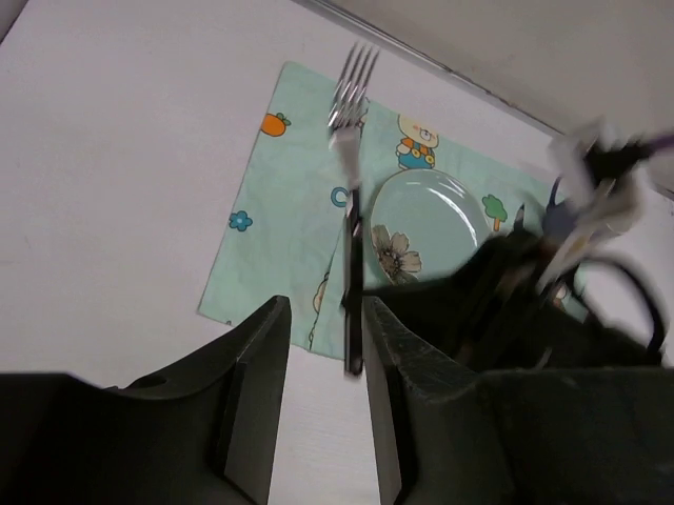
Find the distance between pixel (102, 48) and the camera.

45.8 centimeters from the camera.

Estimate how far from the lens pixel (554, 88) is.

It's about 68.3 centimeters away.

Q: distance between pixel (380, 61) and pixel (541, 159)?

My estimate is 32.4 centimeters.

Pixel (380, 61) closer than 27 centimeters to the lens?

No.

Give me the range from the camera to pixel (372, 290).

I'd say 26.2 centimeters.

